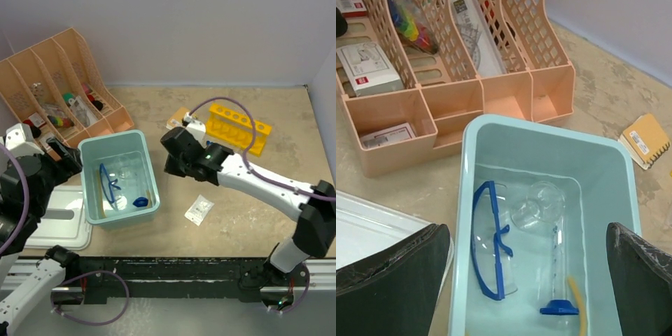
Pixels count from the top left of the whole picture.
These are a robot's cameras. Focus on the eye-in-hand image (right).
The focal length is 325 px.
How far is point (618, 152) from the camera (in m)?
0.414
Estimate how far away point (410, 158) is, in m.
0.414
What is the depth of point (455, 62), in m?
0.474
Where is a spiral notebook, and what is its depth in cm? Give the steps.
Location: (646, 139)
Edges: (632, 123), (658, 158)
Size in pixels = sqrt((658 - 632)^2 + (158 - 123)^2) = 44 px
Actual size: about 8.4 cm
Depth = focal length * actual size / size in pixels = 325 * 8.4 / 44 = 62.0 cm
